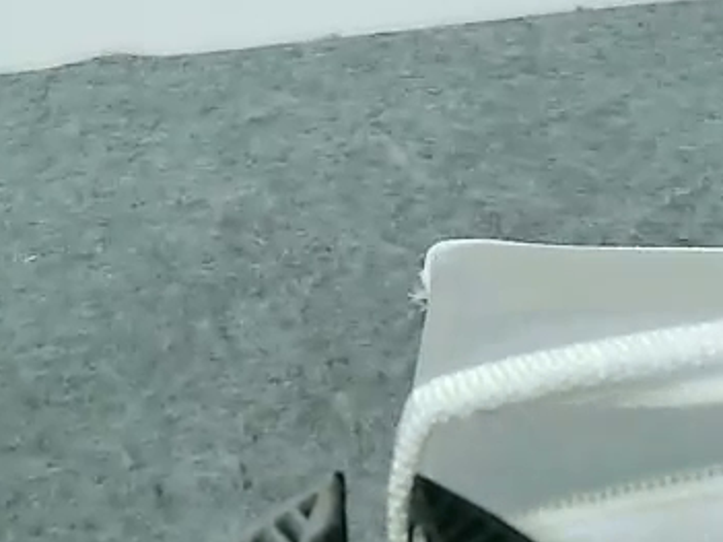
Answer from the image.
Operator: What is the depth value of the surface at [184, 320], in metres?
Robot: I'd say 0.320 metres.
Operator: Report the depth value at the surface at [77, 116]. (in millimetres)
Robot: Approximately 408 millimetres.
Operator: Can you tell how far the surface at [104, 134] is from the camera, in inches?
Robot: I'd say 15.6 inches.
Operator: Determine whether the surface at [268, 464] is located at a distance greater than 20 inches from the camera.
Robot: No.
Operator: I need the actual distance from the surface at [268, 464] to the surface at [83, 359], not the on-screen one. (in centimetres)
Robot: About 8.0 centimetres apart.
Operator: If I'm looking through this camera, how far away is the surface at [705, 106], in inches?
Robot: Depth: 14.7 inches.
